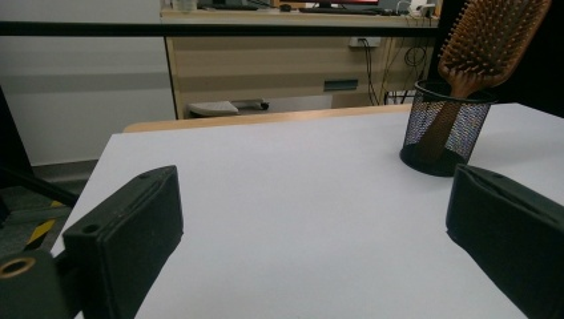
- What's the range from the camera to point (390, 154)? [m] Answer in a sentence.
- From where the picture was taken, point (390, 154) is about 0.399 metres away.
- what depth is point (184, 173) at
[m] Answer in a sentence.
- The camera depth at point (184, 173) is 0.340 metres.
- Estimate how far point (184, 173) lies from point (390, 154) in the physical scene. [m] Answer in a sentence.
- The direct distance between point (390, 154) and point (184, 173) works out to 0.272 metres.
